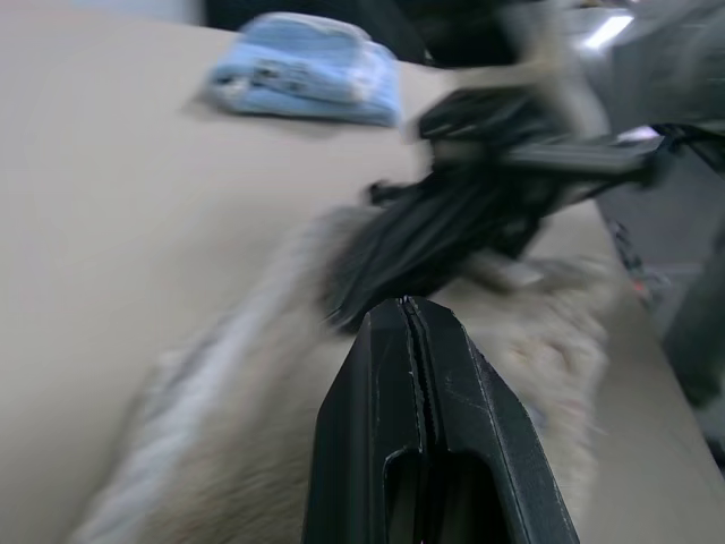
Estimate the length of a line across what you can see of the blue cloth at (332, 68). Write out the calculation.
Physical size ≈ 15.6 cm
Endpoints: (221, 59), (396, 74)
Apparent size = √((396 - 221)² + (74 - 59)²) = 176 px
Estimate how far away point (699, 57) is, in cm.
19.5
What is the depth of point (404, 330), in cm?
7.8
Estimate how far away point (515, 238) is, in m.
0.164
